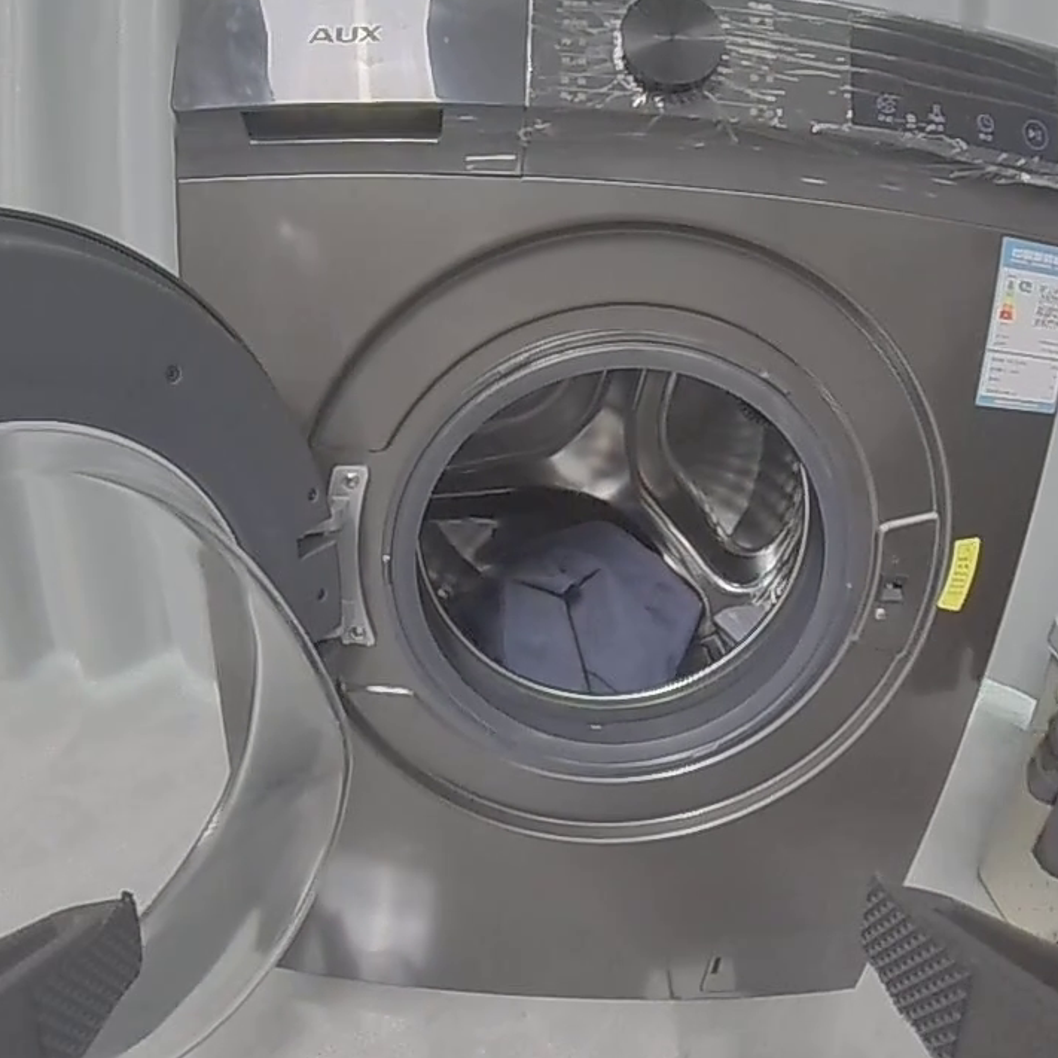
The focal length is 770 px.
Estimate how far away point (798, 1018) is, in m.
0.649
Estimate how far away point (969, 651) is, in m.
0.517
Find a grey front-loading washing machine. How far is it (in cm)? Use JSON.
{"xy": [717, 277], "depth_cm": 44.6}
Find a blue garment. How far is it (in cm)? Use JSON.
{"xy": [579, 610], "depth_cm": 75.7}
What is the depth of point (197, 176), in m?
0.434
